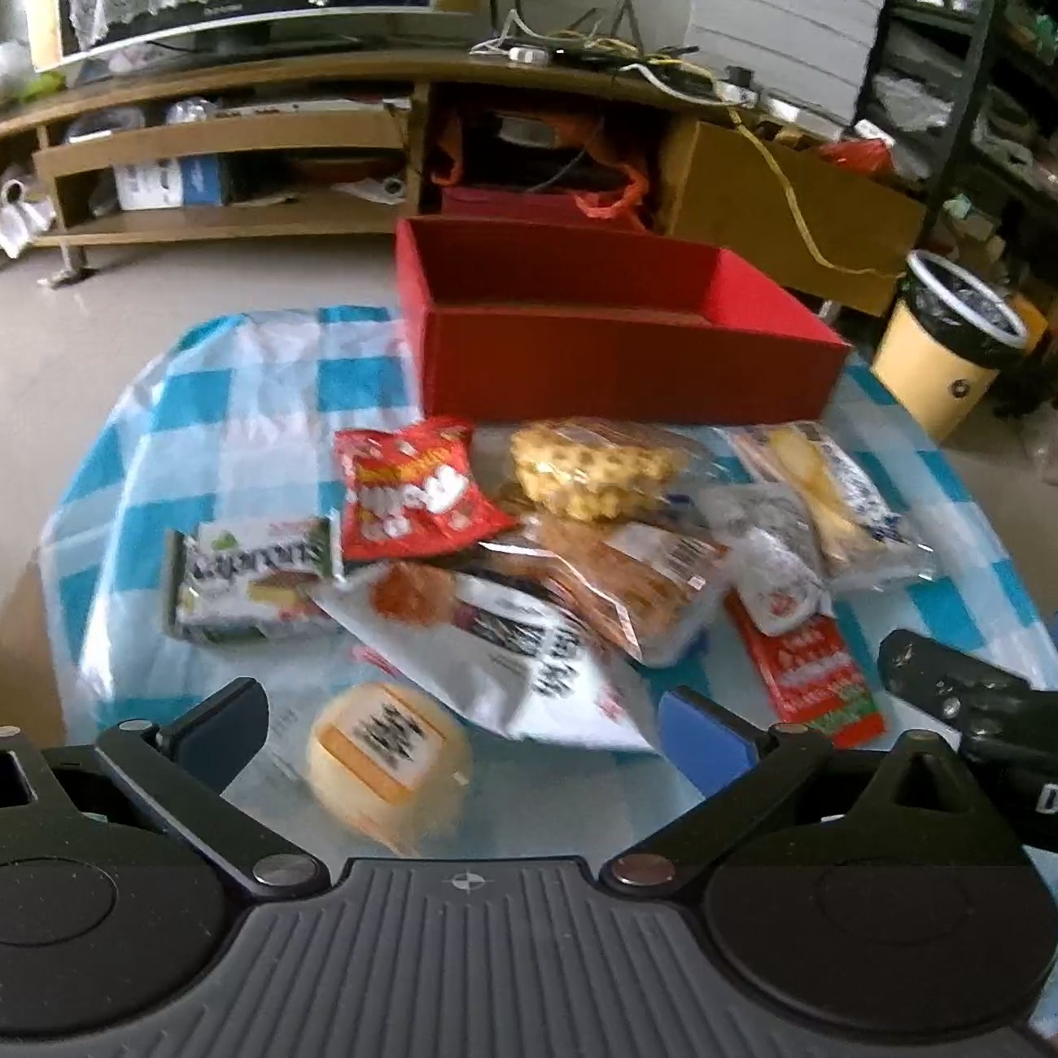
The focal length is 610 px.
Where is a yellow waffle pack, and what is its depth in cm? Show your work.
Pixel: (590, 469)
Edge pixels: (513, 464), (674, 481)
Span in the image = √((674 - 513)² + (481 - 464)²) = 162 px
Actual span ≈ 7.7 cm
Depth = focal length × actual span / span in the image = 610 × 7.7 / 162 = 29.0 cm
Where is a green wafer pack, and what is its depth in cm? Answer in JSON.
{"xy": [252, 583], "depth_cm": 25.1}
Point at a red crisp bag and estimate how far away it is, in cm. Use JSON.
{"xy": [411, 496], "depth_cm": 29.0}
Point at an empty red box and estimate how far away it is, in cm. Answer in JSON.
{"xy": [623, 357], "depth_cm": 31.9}
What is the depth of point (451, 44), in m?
0.836
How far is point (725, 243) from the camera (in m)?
0.806
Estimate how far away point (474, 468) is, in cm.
32.0
